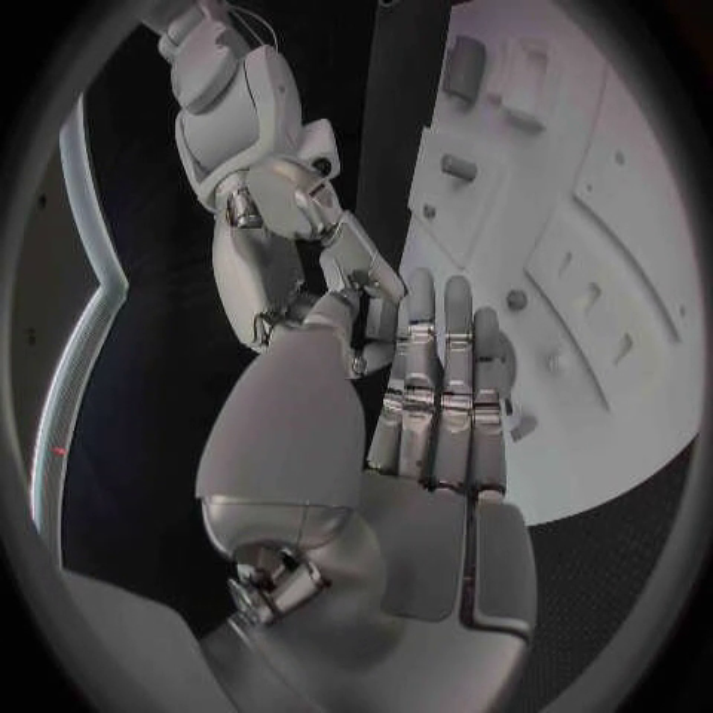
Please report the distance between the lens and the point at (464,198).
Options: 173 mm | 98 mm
173 mm
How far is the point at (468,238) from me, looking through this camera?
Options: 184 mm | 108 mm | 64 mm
184 mm
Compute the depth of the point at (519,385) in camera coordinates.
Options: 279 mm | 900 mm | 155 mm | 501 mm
155 mm
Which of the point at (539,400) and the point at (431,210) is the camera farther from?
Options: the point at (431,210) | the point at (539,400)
the point at (431,210)
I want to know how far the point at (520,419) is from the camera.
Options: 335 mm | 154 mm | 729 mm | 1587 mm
154 mm
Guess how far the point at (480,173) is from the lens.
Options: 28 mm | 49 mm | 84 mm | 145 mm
145 mm
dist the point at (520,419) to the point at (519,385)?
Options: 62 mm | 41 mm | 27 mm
27 mm
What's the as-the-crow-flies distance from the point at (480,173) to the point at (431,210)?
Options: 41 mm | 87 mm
87 mm
